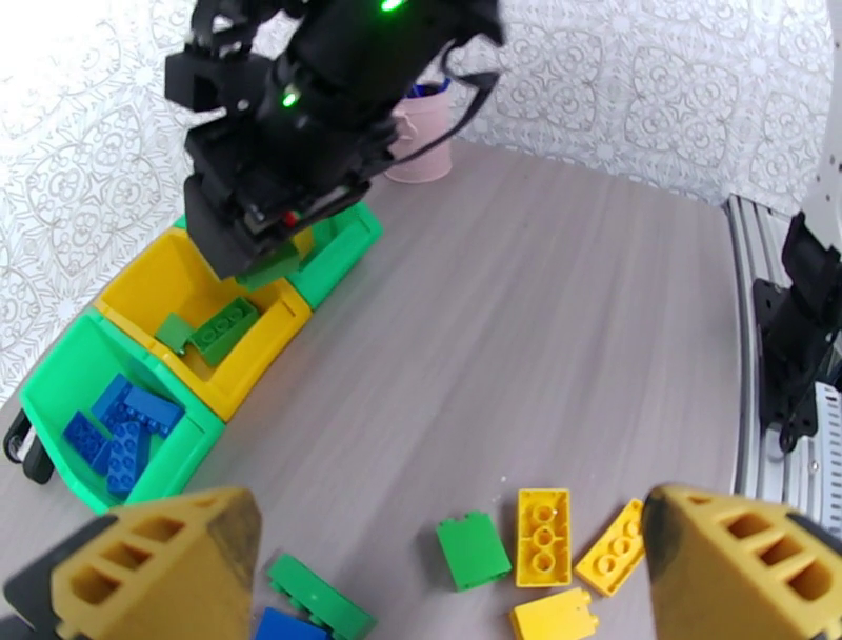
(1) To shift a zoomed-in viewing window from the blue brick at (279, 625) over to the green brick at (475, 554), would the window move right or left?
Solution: right
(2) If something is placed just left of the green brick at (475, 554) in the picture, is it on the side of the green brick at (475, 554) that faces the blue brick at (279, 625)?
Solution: yes
